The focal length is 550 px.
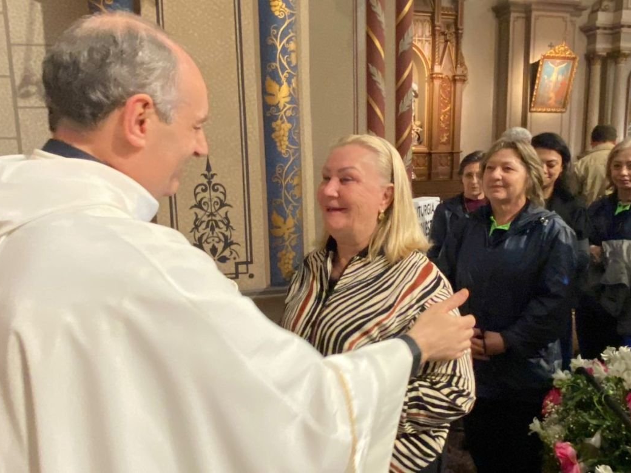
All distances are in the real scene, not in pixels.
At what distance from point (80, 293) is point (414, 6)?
8458 mm

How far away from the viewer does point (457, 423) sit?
320 centimetres

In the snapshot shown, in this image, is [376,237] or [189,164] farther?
[189,164]

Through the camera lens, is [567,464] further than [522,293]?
No

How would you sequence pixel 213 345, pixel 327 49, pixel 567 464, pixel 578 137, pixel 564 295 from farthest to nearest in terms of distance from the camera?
pixel 578 137
pixel 327 49
pixel 564 295
pixel 567 464
pixel 213 345

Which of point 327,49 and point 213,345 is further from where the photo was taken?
point 327,49

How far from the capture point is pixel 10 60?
2217 millimetres

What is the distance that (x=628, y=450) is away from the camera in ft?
4.24

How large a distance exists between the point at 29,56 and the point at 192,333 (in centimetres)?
189

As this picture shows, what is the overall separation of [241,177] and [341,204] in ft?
3.18

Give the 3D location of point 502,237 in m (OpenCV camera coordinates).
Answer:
(0.76, 0.00, 2.23)

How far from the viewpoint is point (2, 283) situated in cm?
88

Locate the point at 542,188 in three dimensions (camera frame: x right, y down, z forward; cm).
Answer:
(96, -20, 233)

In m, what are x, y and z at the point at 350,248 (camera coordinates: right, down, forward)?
(0.11, 0.04, 1.69)

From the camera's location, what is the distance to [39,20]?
2.24 meters

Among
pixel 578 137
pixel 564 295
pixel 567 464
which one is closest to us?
pixel 567 464

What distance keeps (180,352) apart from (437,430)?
87cm

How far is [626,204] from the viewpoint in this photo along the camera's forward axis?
3023mm

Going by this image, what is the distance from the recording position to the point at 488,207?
238 centimetres

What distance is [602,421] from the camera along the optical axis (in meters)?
1.38

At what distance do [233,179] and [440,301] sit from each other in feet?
4.25

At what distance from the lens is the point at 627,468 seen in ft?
4.18

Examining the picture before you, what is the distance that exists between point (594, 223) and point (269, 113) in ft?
6.49
